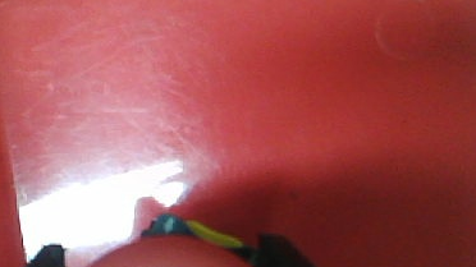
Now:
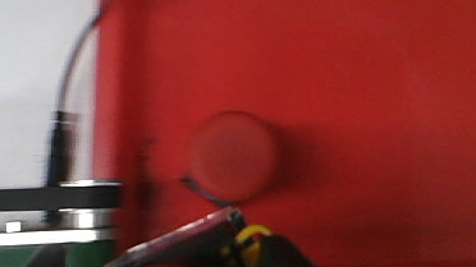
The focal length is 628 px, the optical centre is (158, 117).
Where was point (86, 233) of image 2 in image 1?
out of view
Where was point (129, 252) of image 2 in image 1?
moved
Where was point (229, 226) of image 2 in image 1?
moved
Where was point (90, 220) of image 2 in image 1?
out of view
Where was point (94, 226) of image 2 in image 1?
out of view
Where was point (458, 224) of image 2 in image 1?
out of view
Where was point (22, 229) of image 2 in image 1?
out of view
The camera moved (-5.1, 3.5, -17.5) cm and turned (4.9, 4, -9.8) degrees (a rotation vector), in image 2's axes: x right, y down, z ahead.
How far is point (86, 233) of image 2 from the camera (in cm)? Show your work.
In image 1: out of view, so can't triangulate
Depth ~ 26.4 cm
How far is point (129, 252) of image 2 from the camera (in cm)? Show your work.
In image 1: it moved, so can't triangulate
Depth ~ 13.8 cm
